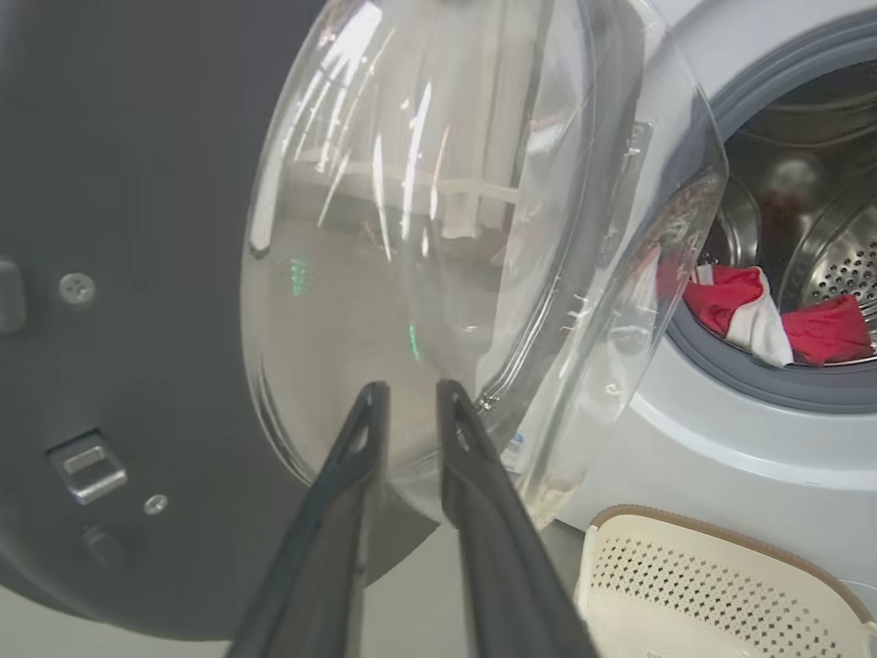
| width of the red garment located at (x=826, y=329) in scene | 7.3 centimeters |
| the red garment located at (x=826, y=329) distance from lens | 44.0 centimeters |
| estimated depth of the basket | 51.8 centimeters |
